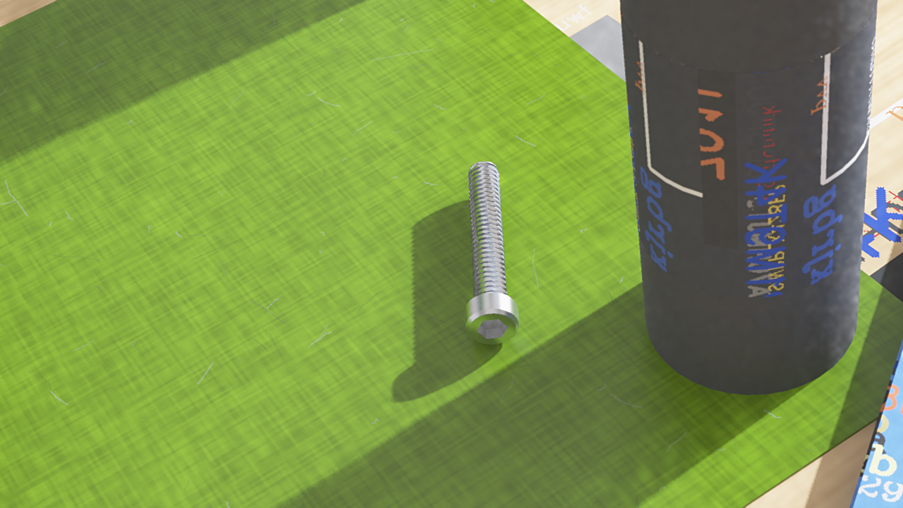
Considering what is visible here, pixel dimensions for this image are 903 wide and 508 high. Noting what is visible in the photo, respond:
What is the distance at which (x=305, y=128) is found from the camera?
54.4 centimetres

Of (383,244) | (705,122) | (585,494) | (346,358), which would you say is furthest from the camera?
(383,244)

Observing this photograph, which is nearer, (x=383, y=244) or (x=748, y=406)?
(x=748, y=406)

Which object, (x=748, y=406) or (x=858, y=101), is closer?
(x=858, y=101)

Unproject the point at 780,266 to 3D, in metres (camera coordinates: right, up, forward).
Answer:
(0.083, -0.003, 0.403)

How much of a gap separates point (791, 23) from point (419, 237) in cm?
17.9

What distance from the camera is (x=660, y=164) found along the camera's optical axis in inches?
15.47

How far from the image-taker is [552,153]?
0.518m

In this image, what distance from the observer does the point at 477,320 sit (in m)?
0.456

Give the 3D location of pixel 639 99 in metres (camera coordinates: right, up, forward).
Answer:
(0.045, 0.037, 0.386)

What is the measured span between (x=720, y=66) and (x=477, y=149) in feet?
0.573

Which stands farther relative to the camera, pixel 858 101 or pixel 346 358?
pixel 346 358

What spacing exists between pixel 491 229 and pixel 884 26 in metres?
0.162

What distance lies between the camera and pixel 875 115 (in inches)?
20.12

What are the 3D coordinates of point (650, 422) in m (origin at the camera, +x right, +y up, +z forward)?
(0.055, -0.046, 0.438)

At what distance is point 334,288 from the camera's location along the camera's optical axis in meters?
0.490

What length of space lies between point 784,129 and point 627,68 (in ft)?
0.137

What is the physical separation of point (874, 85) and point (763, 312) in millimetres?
139

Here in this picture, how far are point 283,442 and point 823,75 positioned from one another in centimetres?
18.4

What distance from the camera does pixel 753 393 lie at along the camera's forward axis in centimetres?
43.9

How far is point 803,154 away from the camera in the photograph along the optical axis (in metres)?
0.377

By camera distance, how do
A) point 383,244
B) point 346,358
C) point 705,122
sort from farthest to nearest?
point 383,244, point 346,358, point 705,122

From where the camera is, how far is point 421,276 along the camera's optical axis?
1.602ft
